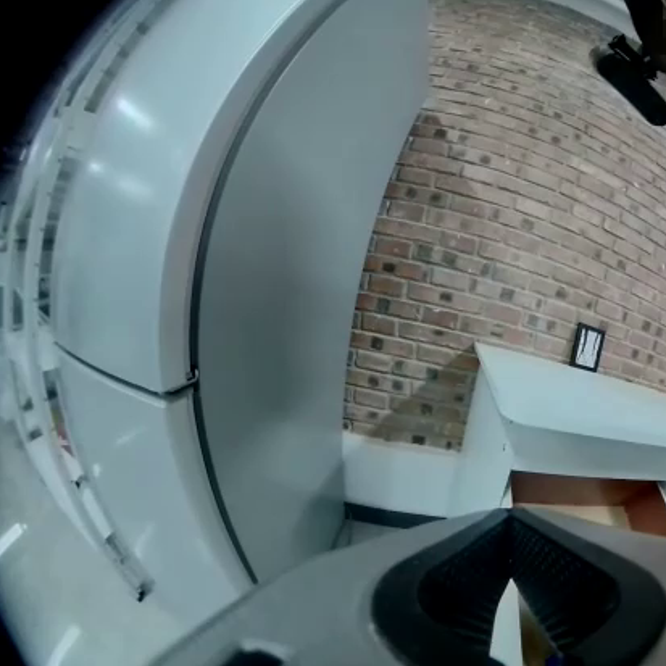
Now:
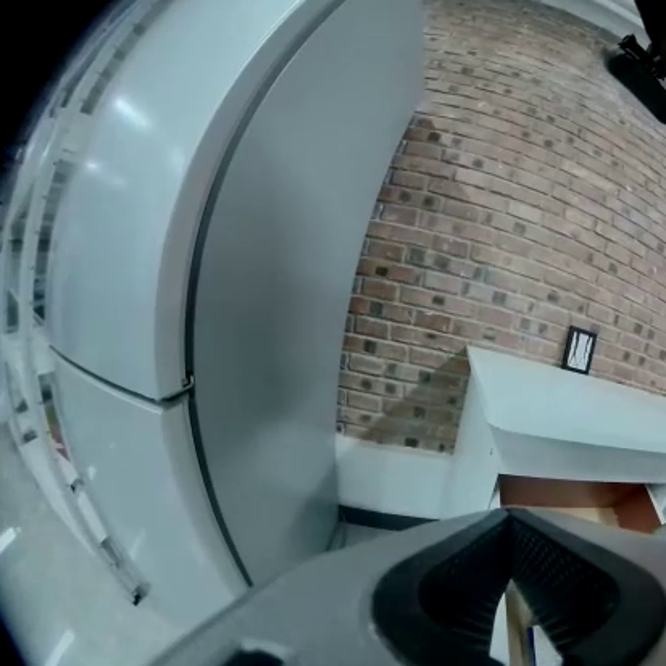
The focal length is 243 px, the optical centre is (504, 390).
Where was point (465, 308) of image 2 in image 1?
[473, 305]
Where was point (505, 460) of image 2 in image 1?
[518, 456]
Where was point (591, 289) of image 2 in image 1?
[599, 286]
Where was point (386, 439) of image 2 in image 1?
[393, 436]
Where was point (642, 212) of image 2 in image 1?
[650, 208]
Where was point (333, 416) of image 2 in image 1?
[339, 413]
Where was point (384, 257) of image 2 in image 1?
[391, 253]
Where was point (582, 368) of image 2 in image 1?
[591, 365]
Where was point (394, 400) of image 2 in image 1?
[401, 397]
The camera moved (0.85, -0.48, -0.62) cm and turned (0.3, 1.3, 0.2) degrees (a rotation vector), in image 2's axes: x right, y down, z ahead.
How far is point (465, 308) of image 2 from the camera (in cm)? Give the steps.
Same point in image 1: (473, 305)
Lens distortion: small
With the camera's turn undone = (473, 305) rotated by (-0.3, -1.3, -0.2) degrees = (467, 306)
Parallax in x = 467 - 465 = 2 px, too small to triangulate
Estimated depth ≈ 72.7 cm
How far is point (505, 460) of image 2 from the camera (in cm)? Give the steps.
Same point in image 1: (518, 456)
Lens distortion: small
With the camera's turn undone = (518, 456) rotated by (-0.3, -1.3, -0.2) degrees = (513, 457)
Parallax in x = 513 - 505 = 8 px, too small to triangulate
Estimated depth ≈ 26.5 cm
